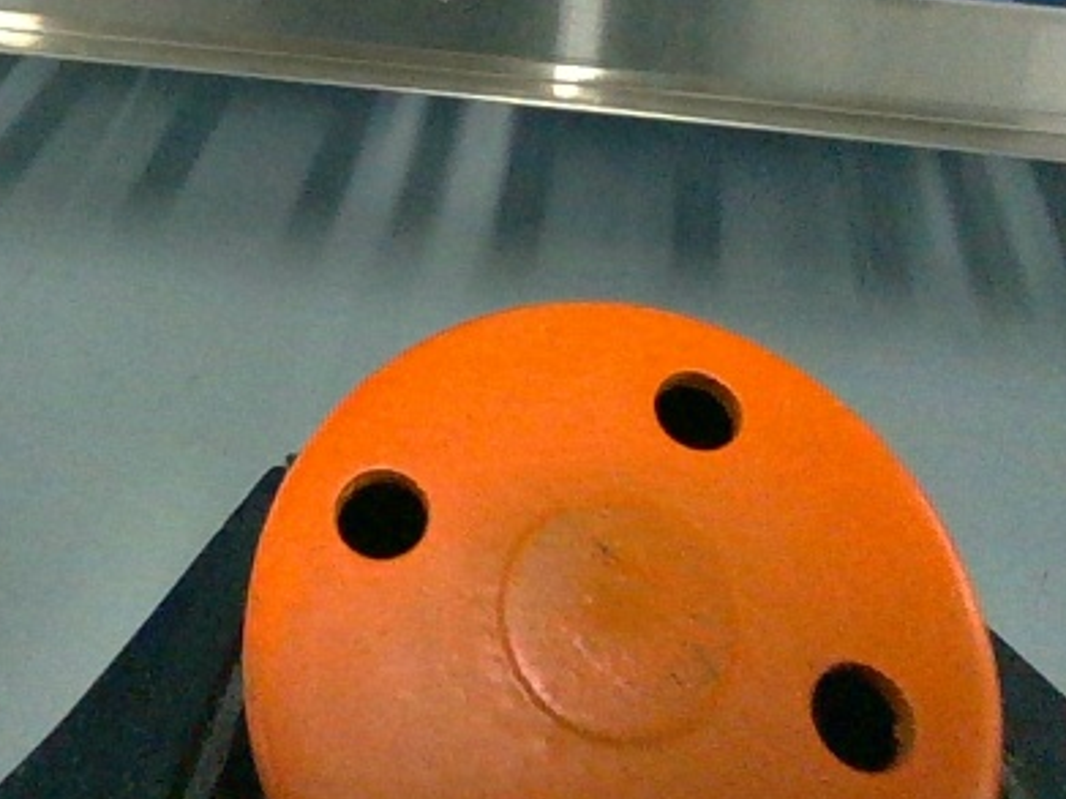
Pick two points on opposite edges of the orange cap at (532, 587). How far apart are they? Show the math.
Actual size ~ 4.6 cm
Edge pixels: (252, 587), (969, 587)
Apparent size = 969 - 252 = 717 px
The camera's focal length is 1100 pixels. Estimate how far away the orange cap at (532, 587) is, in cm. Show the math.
Distance = focal length * actual size / apparent size = 1100 * 4.6 / 717 = 7.1 cm
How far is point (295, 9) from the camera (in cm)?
70.4
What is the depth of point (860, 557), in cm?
6.8
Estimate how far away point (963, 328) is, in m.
0.930
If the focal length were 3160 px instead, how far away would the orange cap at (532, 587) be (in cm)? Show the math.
Distance = focal length * actual size / apparent size = 3160 * 4.6 / 717 = 20.3 cm
